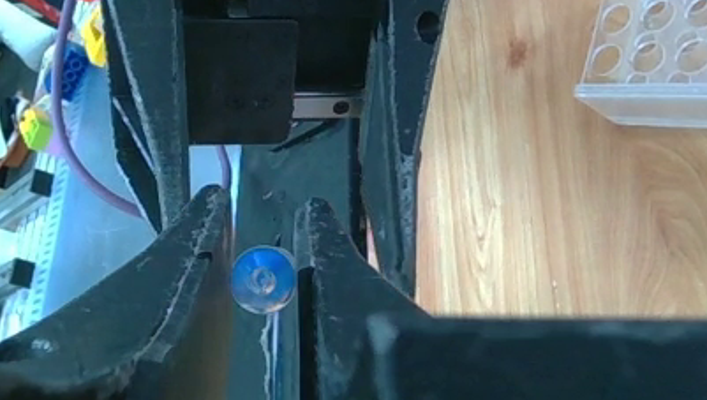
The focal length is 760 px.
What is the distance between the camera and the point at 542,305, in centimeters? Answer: 35.5 cm, roughly.
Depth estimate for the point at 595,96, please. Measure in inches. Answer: 12.7 in.
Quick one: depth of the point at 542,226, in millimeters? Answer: 366 mm, roughly.
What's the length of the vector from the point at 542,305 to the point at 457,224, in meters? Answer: Estimated: 0.068 m.
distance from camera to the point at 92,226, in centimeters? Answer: The point at 92,226 sits about 75.2 cm away.
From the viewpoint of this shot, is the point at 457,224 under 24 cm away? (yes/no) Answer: no
